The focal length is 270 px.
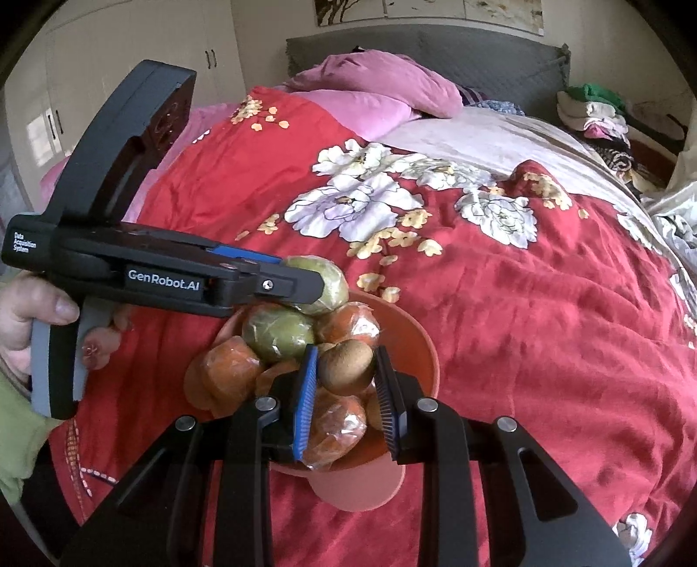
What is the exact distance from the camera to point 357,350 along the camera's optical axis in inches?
4.42

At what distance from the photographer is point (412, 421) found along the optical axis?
0.072 m

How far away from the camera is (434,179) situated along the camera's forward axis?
1.084 feet

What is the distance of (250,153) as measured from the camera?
0.346 meters

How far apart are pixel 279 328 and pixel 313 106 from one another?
0.424 m

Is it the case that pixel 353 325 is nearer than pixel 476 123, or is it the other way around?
pixel 353 325

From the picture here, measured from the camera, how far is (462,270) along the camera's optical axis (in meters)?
0.202

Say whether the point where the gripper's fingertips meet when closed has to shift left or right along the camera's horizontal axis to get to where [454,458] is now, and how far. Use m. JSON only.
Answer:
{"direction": "right", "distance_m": 0.025}

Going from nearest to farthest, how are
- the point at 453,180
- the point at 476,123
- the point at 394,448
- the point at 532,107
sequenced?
the point at 394,448, the point at 453,180, the point at 476,123, the point at 532,107

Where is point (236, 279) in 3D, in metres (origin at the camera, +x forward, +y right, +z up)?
(0.092, -0.039, 0.003)

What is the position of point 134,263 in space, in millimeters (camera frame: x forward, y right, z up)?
(68, -70, 8)

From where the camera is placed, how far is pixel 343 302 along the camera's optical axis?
0.178 meters

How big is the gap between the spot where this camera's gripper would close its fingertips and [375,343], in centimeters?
4.2

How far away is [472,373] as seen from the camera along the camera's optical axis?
0.149 meters

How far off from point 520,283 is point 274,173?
0.361 meters

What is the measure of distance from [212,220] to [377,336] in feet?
0.991

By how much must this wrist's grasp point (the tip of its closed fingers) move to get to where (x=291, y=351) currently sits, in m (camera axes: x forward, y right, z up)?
(0.031, -0.034, -0.003)

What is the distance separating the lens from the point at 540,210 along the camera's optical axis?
25.0 cm

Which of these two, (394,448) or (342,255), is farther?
(342,255)

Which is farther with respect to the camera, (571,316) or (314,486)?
(571,316)

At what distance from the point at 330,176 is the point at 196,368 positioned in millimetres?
319

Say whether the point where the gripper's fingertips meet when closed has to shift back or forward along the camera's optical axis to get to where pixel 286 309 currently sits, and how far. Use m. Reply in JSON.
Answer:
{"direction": "forward", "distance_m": 0.050}

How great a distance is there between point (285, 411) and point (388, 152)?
1.515 feet

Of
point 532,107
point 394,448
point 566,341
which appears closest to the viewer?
point 394,448

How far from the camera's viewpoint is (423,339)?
15.2cm

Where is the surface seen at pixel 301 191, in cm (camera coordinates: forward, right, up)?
(35.0, -6.1, 13.2)

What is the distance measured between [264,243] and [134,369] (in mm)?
181
